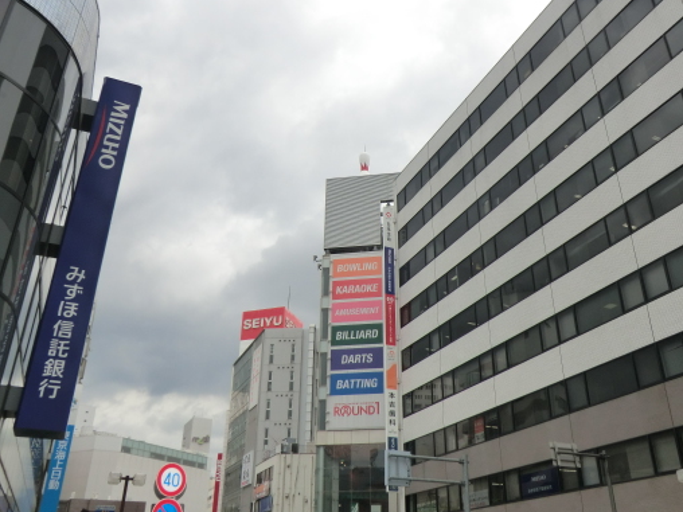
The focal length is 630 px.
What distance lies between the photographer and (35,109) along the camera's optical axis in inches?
614

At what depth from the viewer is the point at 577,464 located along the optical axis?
2359 centimetres

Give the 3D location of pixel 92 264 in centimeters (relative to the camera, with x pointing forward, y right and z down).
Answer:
(1861, -721, 22)

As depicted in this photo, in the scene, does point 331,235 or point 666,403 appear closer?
point 666,403

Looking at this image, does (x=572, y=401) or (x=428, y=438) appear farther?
(x=428, y=438)

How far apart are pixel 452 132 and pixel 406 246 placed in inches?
390

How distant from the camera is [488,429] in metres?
36.1

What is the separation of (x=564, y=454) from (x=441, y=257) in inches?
899

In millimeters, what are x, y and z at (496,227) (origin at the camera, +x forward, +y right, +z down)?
(38673, 9681, -1760)

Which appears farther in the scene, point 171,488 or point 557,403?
point 557,403

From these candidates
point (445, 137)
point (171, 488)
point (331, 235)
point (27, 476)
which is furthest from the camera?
point (331, 235)

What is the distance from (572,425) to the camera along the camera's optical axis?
97.6 feet

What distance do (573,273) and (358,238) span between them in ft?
153

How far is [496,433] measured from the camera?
3527 centimetres

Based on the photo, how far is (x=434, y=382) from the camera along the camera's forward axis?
43043 mm

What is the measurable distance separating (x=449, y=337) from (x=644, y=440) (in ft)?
56.5

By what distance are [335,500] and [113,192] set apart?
5079cm

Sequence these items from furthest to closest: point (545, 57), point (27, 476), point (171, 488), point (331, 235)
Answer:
point (331, 235), point (545, 57), point (27, 476), point (171, 488)

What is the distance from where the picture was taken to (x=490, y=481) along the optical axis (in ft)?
116

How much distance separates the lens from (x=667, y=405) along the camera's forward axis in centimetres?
2476

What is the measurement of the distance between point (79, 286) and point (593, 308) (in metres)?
22.6

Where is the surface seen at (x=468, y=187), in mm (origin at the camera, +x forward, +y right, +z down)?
(42885, 8784, -4734)

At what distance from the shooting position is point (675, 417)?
79.8 ft
